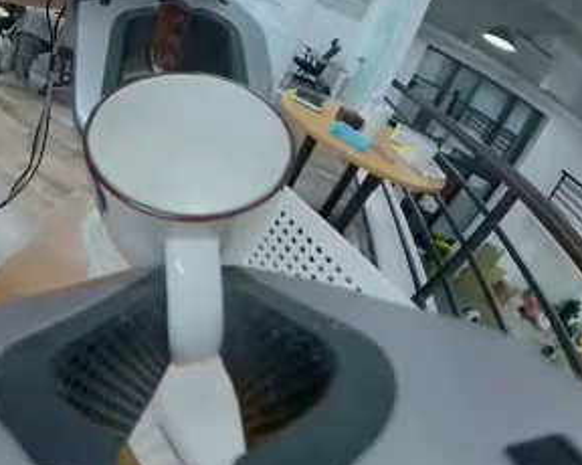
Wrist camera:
Which one is closer up, the spot at pixel (x=389, y=227) or the spot at pixel (x=180, y=164)? Answer: spot at pixel (x=180, y=164)
Which has the lower depth value, the spot at pixel (x=411, y=152) or the spot at pixel (x=150, y=205)? Answer: spot at pixel (x=150, y=205)
I'm wondering how far the spot at pixel (x=150, y=205) is from the spot at pixel (x=180, y=164). (Unit: m) Leave out the unit. Answer: 0.017
What distance is the spot at pixel (x=243, y=332) from the camera at, in m? Leave out the unit. Answer: 0.108
What distance is there between the spot at pixel (x=411, y=152) and the spot at pixel (x=243, y=332), in m? Leave out the unit. Answer: 1.669
How far off is the spot at pixel (x=217, y=180) from whoever took this picture, in m? Leave out the unit. Answer: 0.102
